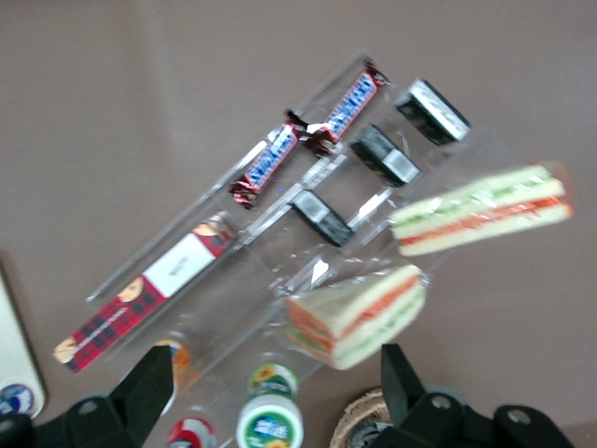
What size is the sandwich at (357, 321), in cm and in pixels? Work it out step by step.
Actual size ~ 14.0 cm
Opposite edges: (291, 339), (424, 304)
Size in pixels = sqrt((424 - 291)**2 + (339 - 304)**2) = 138 px
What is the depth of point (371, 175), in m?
0.52
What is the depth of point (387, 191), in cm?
52.3
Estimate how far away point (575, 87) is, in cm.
52.2
